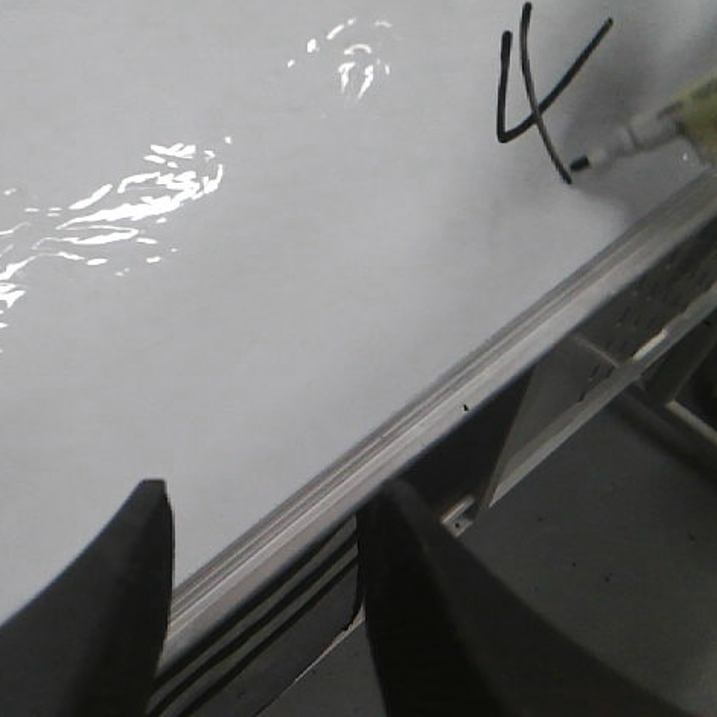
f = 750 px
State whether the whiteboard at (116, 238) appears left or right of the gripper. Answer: left
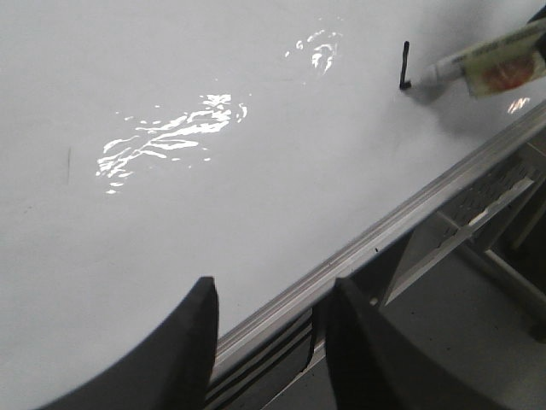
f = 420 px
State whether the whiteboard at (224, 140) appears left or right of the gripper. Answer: left
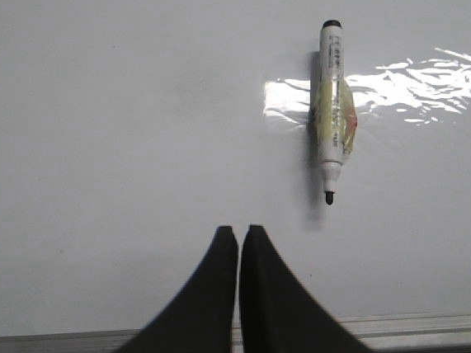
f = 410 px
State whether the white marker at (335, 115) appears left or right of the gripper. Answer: right
